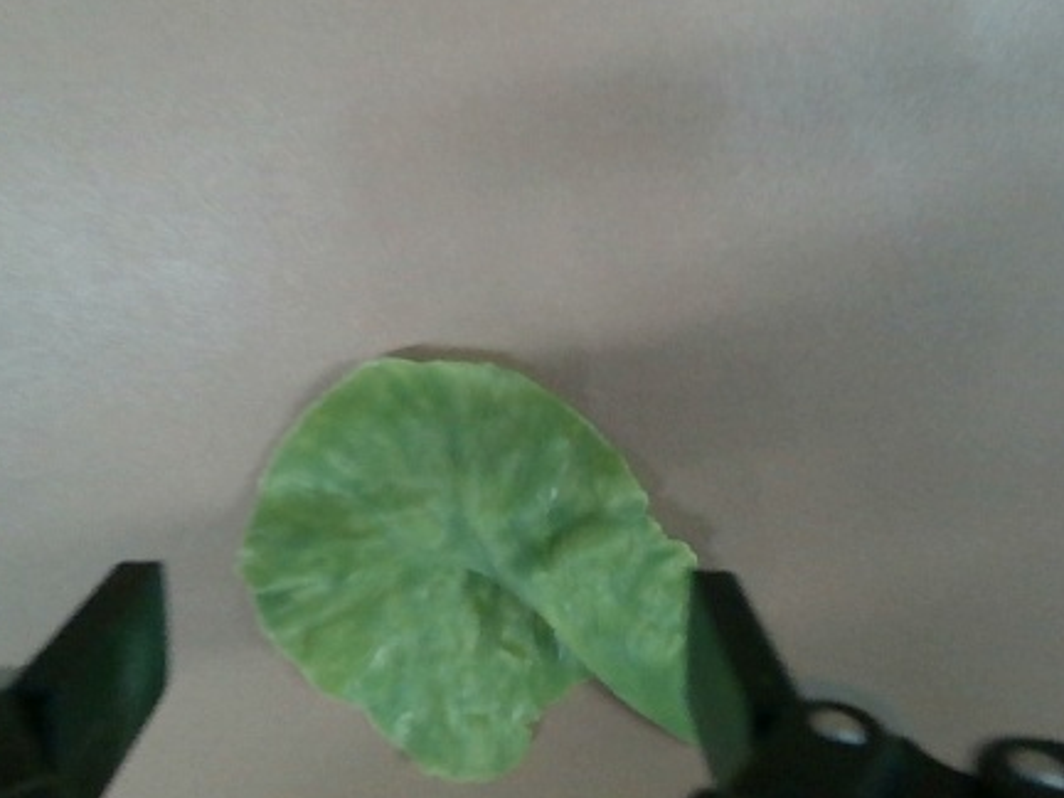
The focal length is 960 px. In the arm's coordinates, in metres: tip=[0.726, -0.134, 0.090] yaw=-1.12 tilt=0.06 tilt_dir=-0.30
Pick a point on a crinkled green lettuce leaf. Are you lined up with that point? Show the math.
Crinkled green lettuce leaf: at (456, 552)
Going straight down, the gripper lands at: (435, 488)
Error right in the picture: about 0.005 m
Error up in the picture: about -0.017 m
Picture right, in the arm's axes = (cos(yaw), sin(yaw)) = (cos(-1.12), sin(-1.12)) = (0.436, -0.900)
Picture up, in the arm's axes = (-sin(yaw), cos(yaw)) = (0.900, 0.436)
Move = error right * picture right + error up * picture up = 0.005 * (0.436, -0.900) + (-0.017) * (0.900, 0.436) = (-0.013, -0.012) m
New position = tip + move = (0.726, -0.134) + (-0.013, -0.012) = (0.713, -0.146) m
Distance to move = sqrt((-0.013)^2 + (-0.012)^2) = 0.018 m
Lined up (within 0.02 m)? 0.018 < 0.02, so yes
